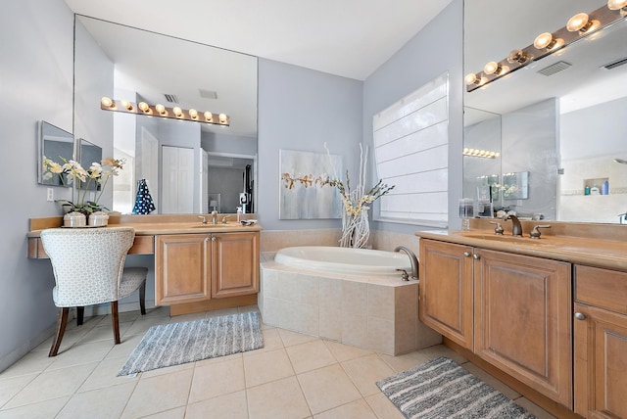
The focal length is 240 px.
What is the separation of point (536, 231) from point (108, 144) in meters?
3.53

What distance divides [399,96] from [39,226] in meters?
3.38

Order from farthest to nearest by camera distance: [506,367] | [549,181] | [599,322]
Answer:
[549,181] → [506,367] → [599,322]

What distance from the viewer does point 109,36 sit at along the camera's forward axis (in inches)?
91.0

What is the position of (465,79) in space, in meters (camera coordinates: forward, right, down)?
(1.93, 1.21, -1.03)

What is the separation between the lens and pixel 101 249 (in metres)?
1.67

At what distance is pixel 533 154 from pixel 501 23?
3.28 feet

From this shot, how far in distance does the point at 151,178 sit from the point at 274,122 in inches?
57.0

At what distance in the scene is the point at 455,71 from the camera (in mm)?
2041

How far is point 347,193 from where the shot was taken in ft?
10.2

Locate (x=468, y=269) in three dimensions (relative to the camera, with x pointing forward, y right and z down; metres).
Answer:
(1.36, 0.87, 0.34)

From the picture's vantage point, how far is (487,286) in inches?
49.8

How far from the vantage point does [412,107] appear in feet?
8.21

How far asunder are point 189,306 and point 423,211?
2508 mm

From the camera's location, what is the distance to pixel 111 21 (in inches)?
89.2

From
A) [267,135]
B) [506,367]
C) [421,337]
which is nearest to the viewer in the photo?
[506,367]

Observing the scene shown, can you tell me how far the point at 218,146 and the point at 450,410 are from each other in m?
2.88

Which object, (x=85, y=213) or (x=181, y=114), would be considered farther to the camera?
(x=181, y=114)

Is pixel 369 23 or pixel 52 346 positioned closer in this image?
pixel 52 346

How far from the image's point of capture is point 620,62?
125 cm

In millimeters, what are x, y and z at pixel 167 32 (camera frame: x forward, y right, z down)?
(2418, -1465, -1768)

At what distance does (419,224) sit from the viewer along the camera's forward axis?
2.40 m

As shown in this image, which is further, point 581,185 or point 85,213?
point 85,213
